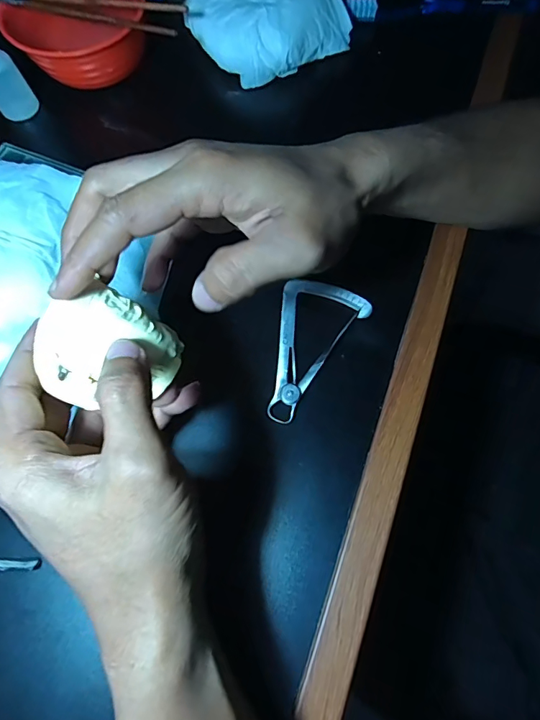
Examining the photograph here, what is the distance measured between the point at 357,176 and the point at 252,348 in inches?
5.11

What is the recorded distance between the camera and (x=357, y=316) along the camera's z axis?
29.7 cm

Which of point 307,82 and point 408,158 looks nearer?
point 408,158

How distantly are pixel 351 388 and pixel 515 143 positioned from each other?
179 mm

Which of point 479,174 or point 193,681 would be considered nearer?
point 193,681

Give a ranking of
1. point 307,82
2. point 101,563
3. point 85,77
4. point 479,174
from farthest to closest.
point 307,82
point 85,77
point 479,174
point 101,563

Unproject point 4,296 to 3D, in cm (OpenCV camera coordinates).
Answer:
(-17.0, -4.2, 29.9)

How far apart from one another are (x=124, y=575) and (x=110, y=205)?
0.148 meters

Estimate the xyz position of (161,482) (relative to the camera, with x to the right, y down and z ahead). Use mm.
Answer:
(-41, 47, 176)

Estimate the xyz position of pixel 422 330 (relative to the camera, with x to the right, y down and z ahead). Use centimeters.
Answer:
(10.4, -2.0, 29.1)

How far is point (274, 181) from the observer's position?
7.51 inches

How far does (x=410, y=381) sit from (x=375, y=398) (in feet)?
0.081

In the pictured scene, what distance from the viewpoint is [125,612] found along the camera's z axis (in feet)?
0.595

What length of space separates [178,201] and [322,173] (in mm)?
69

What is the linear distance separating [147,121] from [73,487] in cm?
33.3

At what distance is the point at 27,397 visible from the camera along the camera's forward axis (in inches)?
8.47

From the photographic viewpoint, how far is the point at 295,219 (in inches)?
7.42

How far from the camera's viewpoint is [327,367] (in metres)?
0.286

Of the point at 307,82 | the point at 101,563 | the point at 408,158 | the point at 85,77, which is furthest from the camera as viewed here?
the point at 307,82

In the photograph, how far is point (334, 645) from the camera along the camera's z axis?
238 millimetres

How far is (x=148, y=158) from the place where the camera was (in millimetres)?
211

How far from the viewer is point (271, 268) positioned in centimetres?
19.2

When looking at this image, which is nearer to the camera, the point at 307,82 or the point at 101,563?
the point at 101,563
